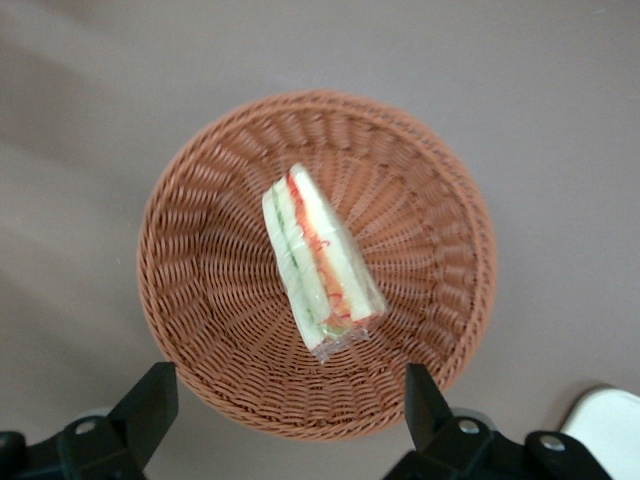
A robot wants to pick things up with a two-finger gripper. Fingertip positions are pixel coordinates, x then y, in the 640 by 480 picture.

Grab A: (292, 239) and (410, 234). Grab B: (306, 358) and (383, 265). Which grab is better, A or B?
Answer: B

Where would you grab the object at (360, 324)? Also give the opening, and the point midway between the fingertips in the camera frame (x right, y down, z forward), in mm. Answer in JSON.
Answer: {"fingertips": [[279, 313], [367, 251]], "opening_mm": 77, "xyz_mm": [0, 27, 272]}

